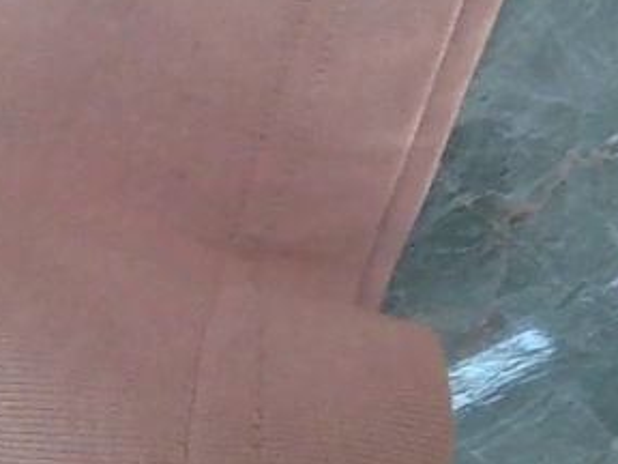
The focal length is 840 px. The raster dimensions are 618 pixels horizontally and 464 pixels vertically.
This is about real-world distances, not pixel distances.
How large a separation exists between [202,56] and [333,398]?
0.285 ft

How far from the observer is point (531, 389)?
0.555 feet

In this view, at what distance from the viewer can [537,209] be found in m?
0.161

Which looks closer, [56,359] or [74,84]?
[56,359]

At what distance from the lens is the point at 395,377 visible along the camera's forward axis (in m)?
0.088

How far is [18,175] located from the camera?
15.3cm

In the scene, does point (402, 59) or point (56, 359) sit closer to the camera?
point (56, 359)

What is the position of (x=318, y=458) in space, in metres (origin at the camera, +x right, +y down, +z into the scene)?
(0.001, 0.021, 0.078)

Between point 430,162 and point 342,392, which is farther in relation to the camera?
point 430,162

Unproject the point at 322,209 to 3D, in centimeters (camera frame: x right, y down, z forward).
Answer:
(0.2, -0.4, 15.6)

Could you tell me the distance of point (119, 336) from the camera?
9.1 centimetres

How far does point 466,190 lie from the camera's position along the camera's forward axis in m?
0.161

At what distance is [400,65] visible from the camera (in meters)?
0.155

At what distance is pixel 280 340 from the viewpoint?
89 millimetres

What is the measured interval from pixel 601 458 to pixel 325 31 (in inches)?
4.00

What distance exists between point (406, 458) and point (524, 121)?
0.091 metres

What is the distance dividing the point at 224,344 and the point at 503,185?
0.286ft

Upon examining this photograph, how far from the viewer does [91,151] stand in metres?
0.155

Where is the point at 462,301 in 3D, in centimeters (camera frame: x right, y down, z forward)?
(3.0, 1.4, 16.6)

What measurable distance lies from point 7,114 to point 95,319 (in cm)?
7.5
